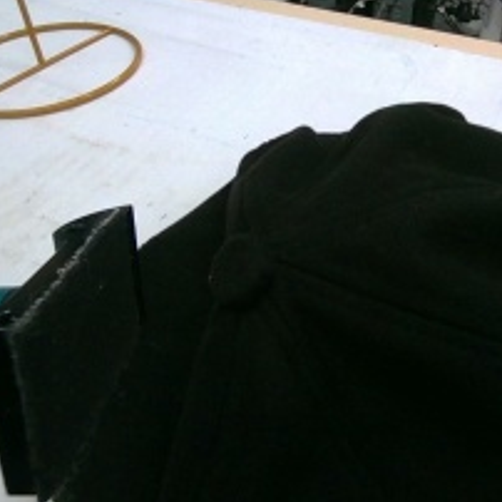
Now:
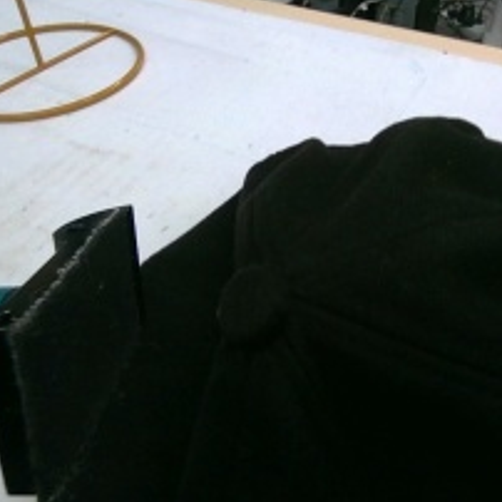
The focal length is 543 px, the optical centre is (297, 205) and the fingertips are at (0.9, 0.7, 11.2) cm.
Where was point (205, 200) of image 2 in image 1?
[201, 188]
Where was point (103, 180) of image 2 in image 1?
[103, 171]
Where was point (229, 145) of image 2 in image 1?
[225, 137]
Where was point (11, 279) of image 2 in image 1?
[15, 268]
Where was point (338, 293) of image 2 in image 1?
[321, 260]
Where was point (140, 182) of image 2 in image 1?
[139, 173]
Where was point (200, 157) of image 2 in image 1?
[197, 149]
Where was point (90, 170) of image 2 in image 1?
[91, 162]
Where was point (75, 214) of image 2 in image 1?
[76, 209]
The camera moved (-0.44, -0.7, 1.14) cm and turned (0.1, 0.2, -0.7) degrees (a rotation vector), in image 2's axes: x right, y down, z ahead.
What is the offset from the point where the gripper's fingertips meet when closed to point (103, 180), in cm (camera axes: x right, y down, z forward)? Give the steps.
In image 1: (103, 171)
Lens distortion: small
With the camera's turn undone = (103, 171) rotated by (-0.1, -0.2, 0.7) degrees = (101, 170)
Shift in y = 170 - 180 = -10 px
Pixels from centre = 170 - 205 = -35 px
Depth = (focal length * move down - pixels from centre * move ahead) / shift = (543 * (-0.7) - (-35) * 1.14) / (-10) = (-380.1 - (-39.9)) / (-10) = -340.2 / (-10) = 34.0 cm
Right of the camera ~ -12.3 cm
Down from the camera ~ -1.6 cm
Offset = (right, down, depth) - fingertips = (-12.3, -1.6, 34.0) - (0.9, 0.7, 11.2) = (-13.2, -2.3, 22.8) cm
Between the fingers? no
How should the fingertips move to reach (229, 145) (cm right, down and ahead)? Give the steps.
In image 1: (225, 137)
Lens distortion: small
With the camera's turn undone = (225, 137) rotated by (-0.1, -0.2, 0.7) degrees = (224, 137)
Shift in y = 137 - 145 = -8 px, too small to triangulate
Depth ~ 35.6 cm
Right of the camera = (x - centre x) * depth / focal length = (229 - 297) * 35.6 / 543 = -4.5 cm
Down from the camera = (y - centre y) * depth / focal length = (145 - 205) * 35.6 / 543 = -3.9 cm
Offset = (right, down, depth) - fingertips = (-4.5, -3.9, 35.6) - (0.9, 0.7, 11.2) = (-5.4, -4.6, 24.4) cm
Between the fingers? no
